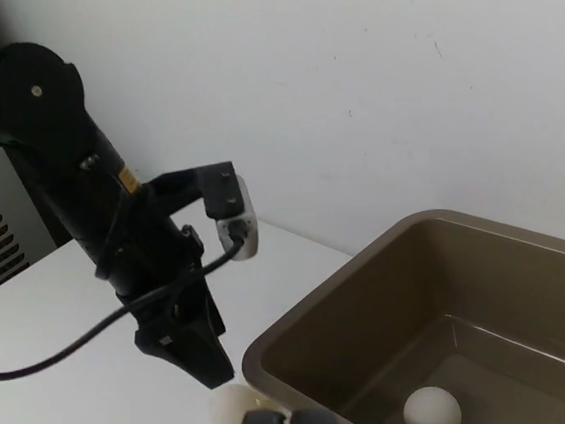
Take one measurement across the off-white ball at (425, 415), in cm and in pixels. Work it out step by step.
True size ≈ 3.9 cm
Edges: (404, 415), (460, 415)
Size in pixels = 460 - 404 = 56 px
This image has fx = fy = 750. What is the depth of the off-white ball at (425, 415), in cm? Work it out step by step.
Depth = focal length × true size / size in pixels = 750 × 3.9 / 56 = 52.2 cm
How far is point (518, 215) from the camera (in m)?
0.58
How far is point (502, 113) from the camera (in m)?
0.54
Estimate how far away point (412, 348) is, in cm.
64.6
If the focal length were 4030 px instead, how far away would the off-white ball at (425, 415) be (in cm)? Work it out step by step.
Depth = focal length × true size / size in pixels = 4030 × 3.9 / 56 = 280.7 cm
